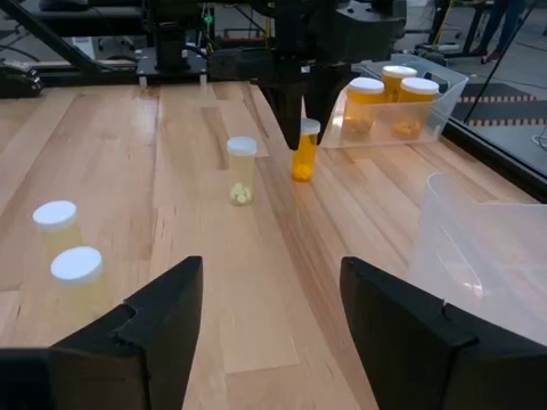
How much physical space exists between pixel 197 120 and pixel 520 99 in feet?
12.837

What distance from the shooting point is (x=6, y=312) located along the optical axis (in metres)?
0.238

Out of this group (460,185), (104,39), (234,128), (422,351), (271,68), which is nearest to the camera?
(422,351)

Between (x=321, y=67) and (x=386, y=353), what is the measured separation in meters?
0.322

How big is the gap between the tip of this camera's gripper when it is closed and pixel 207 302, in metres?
0.169

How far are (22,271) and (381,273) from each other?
0.940 ft

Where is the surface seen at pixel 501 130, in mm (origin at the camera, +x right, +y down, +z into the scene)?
(1725, -567, 2941)

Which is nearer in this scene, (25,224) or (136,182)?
(25,224)

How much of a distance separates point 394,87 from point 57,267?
46.5 centimetres

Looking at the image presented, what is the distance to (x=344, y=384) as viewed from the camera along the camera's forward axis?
221mm

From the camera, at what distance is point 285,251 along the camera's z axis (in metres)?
0.315

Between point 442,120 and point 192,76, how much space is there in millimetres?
426

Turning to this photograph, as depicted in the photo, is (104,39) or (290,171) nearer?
(290,171)

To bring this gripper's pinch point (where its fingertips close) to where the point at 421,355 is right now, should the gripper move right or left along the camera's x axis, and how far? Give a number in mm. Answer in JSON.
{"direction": "right", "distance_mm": 26}

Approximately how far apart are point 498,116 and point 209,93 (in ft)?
10.648

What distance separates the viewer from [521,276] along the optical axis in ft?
1.012

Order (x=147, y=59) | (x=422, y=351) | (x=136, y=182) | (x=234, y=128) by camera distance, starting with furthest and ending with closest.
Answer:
1. (x=147, y=59)
2. (x=234, y=128)
3. (x=136, y=182)
4. (x=422, y=351)

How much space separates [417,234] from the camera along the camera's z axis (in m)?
0.347

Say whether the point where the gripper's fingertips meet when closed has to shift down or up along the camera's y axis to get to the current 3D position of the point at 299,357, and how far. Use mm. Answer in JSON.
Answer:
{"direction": "down", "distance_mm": 77}

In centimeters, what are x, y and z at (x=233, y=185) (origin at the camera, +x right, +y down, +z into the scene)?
(-4.0, -1.9, 35.8)

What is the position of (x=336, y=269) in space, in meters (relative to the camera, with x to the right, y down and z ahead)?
(0.050, 0.052, 0.302)

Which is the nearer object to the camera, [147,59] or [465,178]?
[465,178]

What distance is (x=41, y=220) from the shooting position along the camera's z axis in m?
0.226

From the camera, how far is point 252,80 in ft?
1.020

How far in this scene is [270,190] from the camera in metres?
0.392

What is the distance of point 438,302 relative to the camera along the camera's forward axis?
7.8cm

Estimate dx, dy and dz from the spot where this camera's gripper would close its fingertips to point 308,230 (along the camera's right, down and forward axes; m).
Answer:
(0.029, 0.004, 0.230)
